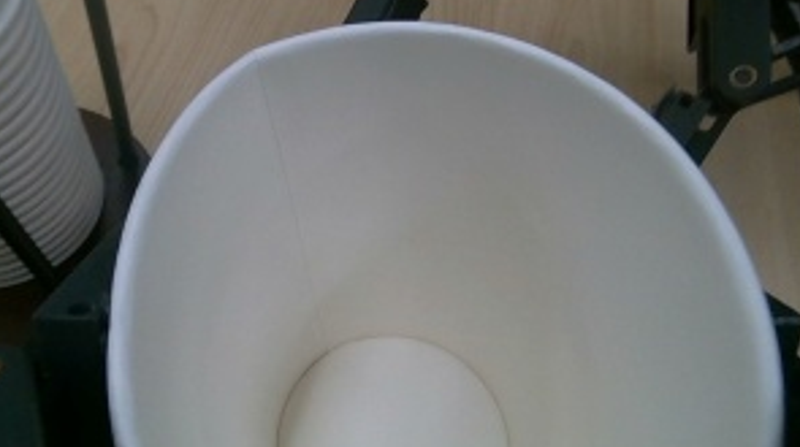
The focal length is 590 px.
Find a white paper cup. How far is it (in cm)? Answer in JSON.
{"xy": [443, 361], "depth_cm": 12.8}
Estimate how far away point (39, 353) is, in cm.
6.9
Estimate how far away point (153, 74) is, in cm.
28.7
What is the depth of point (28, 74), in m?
0.163
